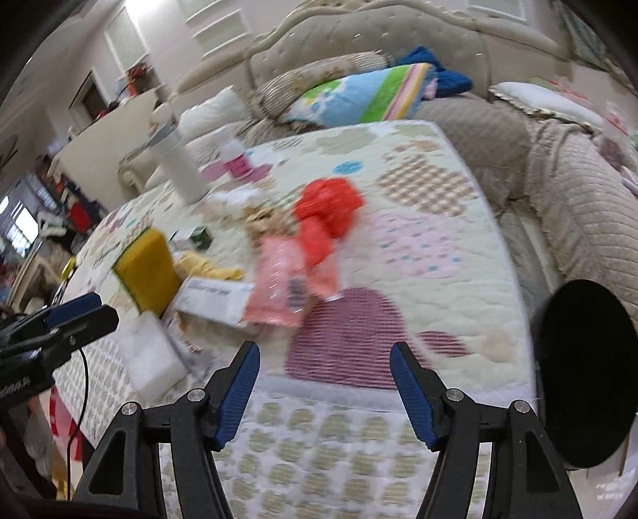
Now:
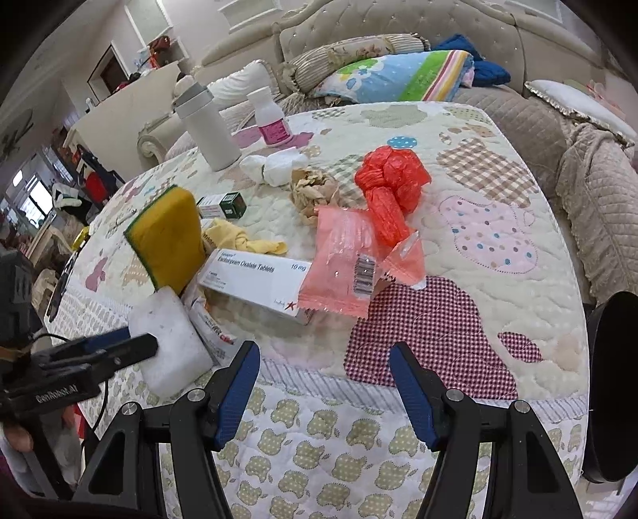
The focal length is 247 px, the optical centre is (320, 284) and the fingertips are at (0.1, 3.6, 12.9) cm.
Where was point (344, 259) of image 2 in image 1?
[280, 280]
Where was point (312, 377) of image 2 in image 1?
[259, 377]
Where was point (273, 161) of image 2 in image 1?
[232, 197]
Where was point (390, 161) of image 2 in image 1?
[320, 193]
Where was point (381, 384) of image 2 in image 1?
[314, 380]
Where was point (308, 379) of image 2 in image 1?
[258, 378]
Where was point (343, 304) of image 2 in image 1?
[279, 317]
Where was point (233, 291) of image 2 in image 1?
[200, 312]
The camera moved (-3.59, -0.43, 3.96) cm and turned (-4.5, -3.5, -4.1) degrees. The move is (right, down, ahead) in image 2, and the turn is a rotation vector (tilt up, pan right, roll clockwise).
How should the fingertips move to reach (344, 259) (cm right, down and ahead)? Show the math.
In image 1: (280, 280)
Lens distortion: small
Without the rotation = (280, 280) rotated by (4.5, 3.5, 4.1) degrees = (296, 258)
Disparity in x = 296 - 344 = -48 px
Pixels from centre = 296 - 320 = -24 px
Depth = (focal length * move right - pixels from centre * move ahead) / disparity = (247 * (-3.59) - (-24) * 3.96) / (-48) = (-886.73 - (-95.04)) / (-48) = -791.69 / (-48) = 16.5 cm
Right of the camera = (x - centre x) * depth / focal length = (344 - 320) * 16.5 / 247 = 1.6 cm
Down from the camera = (y - centre y) * depth / focal length = (259 - 284) * 16.5 / 247 = -1.7 cm
From the fingertips = (right, down, depth) - fingertips = (1.6, -1.7, 16.5) - (0.1, 3.6, 12.9) = (1.5, -5.3, 3.6) cm
Would closing now pinch that exact spot? no
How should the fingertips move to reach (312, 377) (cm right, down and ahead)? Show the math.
In image 1: (259, 377)
Lens distortion: too large to triangulate
Depth ≈ 15.4 cm
Right of the camera ≈ -0.6 cm
Down from the camera ≈ 6.2 cm
From the fingertips = (right, down, depth) - fingertips = (-0.6, 6.2, 15.4) - (0.1, 3.6, 12.9) = (-0.7, 2.6, 2.5) cm
Would closing now pinch that exact spot? no
